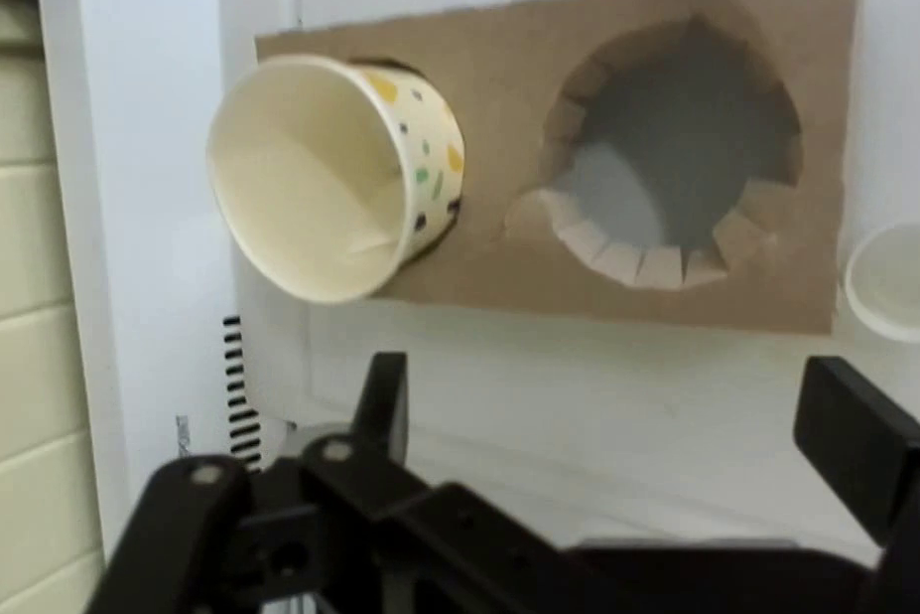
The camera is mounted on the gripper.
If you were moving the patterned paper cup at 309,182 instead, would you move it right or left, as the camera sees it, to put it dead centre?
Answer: right
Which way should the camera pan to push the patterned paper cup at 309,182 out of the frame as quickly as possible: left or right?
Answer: right
